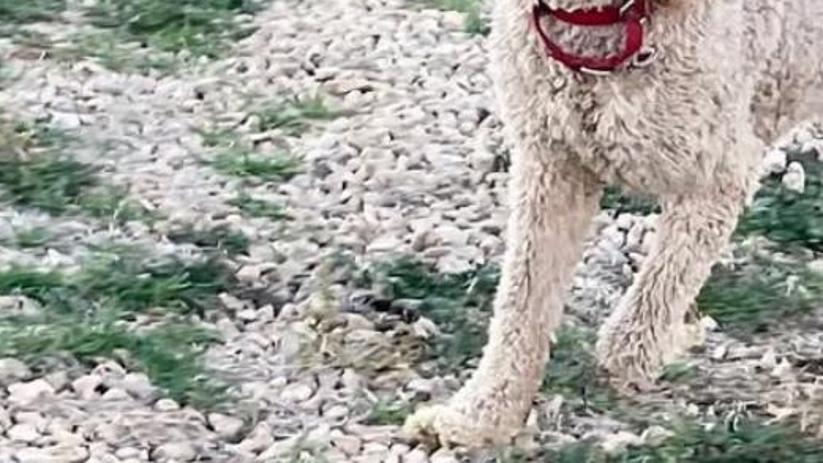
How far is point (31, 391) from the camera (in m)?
3.980
